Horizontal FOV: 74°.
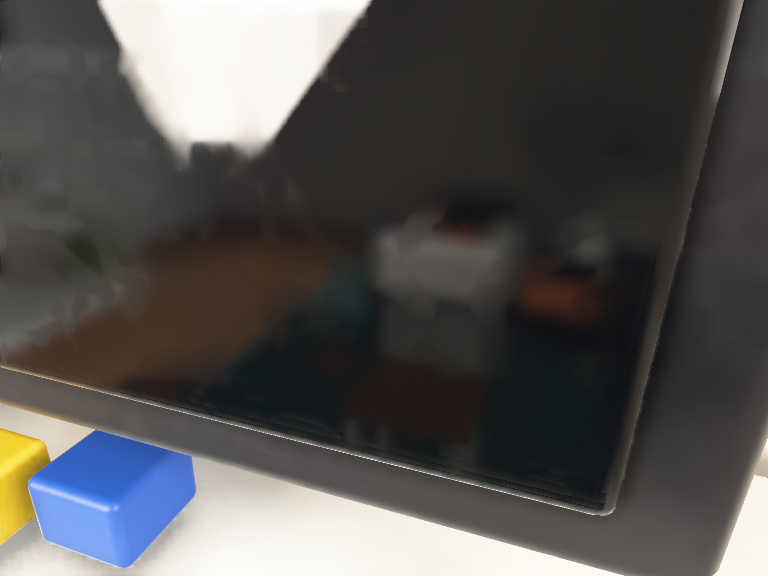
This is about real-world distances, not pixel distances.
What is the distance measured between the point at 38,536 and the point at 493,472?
0.39 metres

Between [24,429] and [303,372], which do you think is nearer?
[303,372]

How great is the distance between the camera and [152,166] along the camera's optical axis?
0.21 metres

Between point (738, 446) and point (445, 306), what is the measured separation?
0.390 feet

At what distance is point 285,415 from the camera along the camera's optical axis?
0.23 metres

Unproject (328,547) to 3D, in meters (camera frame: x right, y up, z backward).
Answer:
(-0.043, -0.202, -0.400)

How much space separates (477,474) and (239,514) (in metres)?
0.29

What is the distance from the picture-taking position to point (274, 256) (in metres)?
0.20

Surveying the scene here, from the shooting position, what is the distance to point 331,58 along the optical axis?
169 millimetres

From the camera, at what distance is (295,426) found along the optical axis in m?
0.23

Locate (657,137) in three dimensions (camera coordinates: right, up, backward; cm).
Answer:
(7.9, 4.3, -14.7)

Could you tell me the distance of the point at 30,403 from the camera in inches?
12.46

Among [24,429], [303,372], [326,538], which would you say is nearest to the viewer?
[303,372]

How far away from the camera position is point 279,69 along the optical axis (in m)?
0.18

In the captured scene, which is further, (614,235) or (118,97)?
(118,97)

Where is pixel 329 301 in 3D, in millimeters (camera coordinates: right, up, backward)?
(-22, -5, -203)

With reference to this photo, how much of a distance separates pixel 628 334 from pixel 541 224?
4.7 centimetres

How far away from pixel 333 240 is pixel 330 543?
305mm

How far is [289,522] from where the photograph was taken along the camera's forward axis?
0.42 metres

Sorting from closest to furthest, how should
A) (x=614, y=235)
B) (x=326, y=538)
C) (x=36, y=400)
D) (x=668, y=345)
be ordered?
(x=614, y=235)
(x=668, y=345)
(x=36, y=400)
(x=326, y=538)

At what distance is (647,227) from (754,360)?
0.07 meters

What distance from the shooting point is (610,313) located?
0.17 m
